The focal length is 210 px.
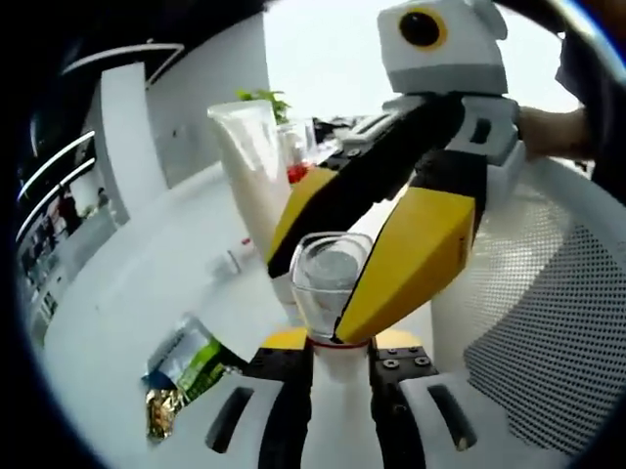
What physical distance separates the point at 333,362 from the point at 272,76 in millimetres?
2452

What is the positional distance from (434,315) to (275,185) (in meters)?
0.177

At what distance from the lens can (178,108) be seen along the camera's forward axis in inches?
69.21

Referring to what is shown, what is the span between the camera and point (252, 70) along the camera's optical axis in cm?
156.4

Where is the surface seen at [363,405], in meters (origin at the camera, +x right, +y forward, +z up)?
(0.022, 0.116, -0.123)

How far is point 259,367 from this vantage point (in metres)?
0.070

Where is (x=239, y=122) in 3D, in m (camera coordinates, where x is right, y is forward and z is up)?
(-0.052, 0.091, 0.064)

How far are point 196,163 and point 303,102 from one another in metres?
1.683

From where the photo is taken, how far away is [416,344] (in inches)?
3.35

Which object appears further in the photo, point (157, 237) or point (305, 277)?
point (157, 237)

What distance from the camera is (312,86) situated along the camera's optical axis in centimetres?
168.4

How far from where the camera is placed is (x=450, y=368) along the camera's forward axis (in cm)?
12.7

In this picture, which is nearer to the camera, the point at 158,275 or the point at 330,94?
the point at 158,275

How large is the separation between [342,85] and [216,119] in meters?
2.165

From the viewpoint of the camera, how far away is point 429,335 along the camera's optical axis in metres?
0.156

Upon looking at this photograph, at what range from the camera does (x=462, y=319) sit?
162 millimetres

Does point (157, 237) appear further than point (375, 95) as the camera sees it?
No
